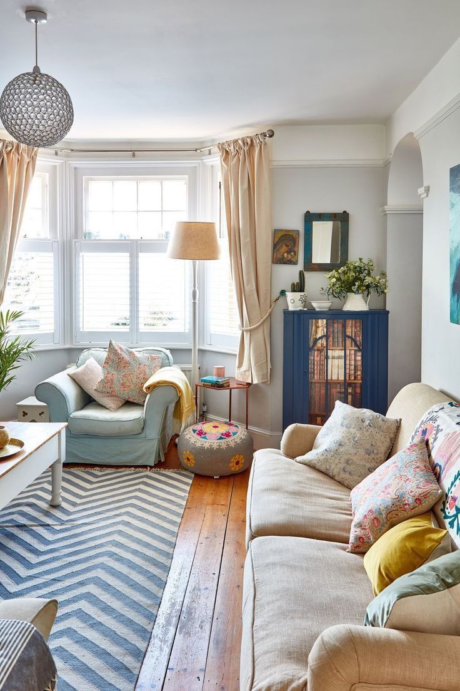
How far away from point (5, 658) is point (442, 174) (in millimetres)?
3000

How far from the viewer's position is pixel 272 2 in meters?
2.56

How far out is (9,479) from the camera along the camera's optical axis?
2.74 meters

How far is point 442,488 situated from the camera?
2.02m

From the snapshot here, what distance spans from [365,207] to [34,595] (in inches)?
145

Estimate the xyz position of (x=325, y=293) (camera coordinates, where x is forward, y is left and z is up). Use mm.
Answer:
(4711, -779, 426)

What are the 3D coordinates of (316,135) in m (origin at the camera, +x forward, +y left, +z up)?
(4.67, -0.70, 1.70)

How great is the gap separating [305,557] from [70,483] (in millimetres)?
2410

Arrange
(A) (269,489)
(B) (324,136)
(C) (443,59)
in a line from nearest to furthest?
(A) (269,489) < (C) (443,59) < (B) (324,136)

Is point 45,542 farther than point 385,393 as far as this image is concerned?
No

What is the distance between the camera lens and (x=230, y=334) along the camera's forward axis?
5199mm

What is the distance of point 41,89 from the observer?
2557 millimetres

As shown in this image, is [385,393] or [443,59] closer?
[443,59]

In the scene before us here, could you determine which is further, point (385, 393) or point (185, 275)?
point (185, 275)

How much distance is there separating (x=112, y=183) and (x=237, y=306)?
1.74 metres

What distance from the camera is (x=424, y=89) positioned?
3.54m

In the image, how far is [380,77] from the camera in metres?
3.53

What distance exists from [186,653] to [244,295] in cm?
305

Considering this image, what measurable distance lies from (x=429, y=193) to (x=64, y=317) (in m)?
3.41

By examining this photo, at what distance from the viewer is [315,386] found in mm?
4496

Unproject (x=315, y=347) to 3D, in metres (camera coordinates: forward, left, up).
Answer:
(4.47, -0.67, -0.01)

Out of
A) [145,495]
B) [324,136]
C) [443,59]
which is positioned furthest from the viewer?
[324,136]

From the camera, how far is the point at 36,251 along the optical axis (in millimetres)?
5156
